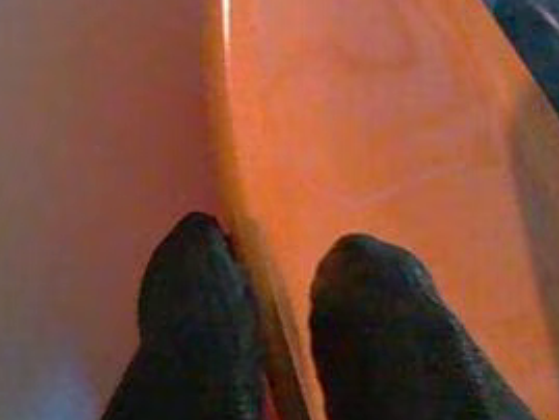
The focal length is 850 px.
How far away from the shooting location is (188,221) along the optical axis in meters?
0.10

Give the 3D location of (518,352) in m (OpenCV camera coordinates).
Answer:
(0.058, 0.035, 0.212)

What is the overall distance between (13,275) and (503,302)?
0.466ft

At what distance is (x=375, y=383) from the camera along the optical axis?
0.08 m

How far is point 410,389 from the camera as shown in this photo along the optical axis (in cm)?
7.3

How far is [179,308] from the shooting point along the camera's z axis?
7.9cm

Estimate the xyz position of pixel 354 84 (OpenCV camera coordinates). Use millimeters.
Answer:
(16, -27, 183)

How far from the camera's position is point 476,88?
0.24 metres

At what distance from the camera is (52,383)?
0.11 m

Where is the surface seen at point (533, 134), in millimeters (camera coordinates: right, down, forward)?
(75, -22, 260)

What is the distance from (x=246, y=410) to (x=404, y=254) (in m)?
0.03

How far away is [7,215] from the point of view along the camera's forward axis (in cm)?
11.4

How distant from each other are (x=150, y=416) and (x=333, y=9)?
129mm

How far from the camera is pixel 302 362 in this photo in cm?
9.1

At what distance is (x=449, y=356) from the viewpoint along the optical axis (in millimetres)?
74
